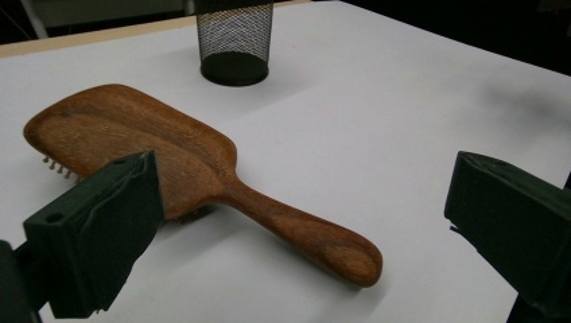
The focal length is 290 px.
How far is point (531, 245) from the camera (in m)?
0.066
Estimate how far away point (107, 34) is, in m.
0.455
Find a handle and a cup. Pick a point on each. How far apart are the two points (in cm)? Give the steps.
Handle: pixel (338, 249), depth ≈ 16.2 cm
Cup: pixel (232, 20), depth ≈ 28.6 cm
Offset in the image plane ≈ 20.5 cm
Depth offset = 28.6 - 16.2 = 12.4 cm
Total distance = sqrt(offset in the image plane^2 + depth offset^2) = sqrt(20.5^2 + 12.4^2) = 24.0 cm
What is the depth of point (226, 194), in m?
0.178
